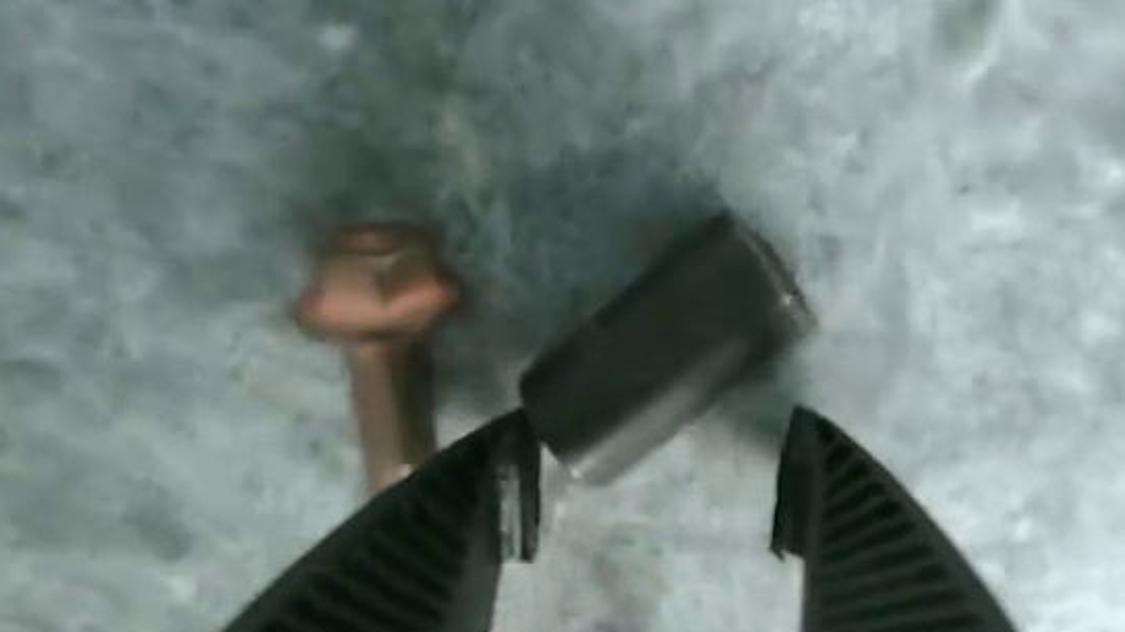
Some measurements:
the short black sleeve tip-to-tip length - 3.6 cm.
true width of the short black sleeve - 1.8 cm.
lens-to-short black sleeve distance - 11.2 cm.
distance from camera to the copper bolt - 12.0 cm.
